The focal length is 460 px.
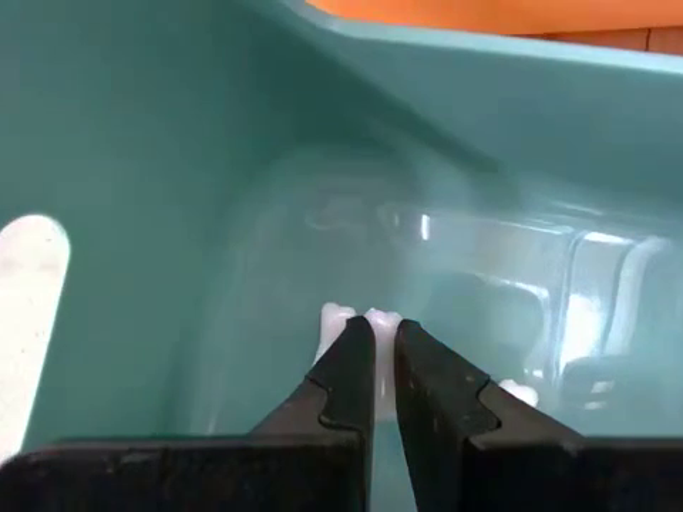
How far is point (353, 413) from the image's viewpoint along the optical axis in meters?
0.063

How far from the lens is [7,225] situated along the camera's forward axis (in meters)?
0.072

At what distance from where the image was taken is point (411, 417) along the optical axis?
0.082m

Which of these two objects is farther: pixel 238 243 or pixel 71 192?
pixel 238 243

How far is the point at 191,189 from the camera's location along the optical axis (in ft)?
0.351

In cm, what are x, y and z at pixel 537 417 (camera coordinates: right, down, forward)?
(2.7, 2.2, 6.3)

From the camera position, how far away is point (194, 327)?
0.123 m

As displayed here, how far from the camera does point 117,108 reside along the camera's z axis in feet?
0.263

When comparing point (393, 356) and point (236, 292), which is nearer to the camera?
point (393, 356)

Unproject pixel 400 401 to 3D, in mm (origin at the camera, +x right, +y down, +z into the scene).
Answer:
(12, 29, 90)

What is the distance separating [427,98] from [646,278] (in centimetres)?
7.0

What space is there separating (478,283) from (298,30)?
0.240 feet

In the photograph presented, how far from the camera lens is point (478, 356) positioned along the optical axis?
116 mm

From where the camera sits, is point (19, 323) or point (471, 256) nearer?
point (19, 323)

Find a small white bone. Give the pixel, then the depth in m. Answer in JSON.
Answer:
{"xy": [386, 343], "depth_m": 0.097}

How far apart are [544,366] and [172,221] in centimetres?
9.6

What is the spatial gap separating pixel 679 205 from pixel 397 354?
0.260 ft

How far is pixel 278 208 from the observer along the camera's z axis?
12.8 centimetres
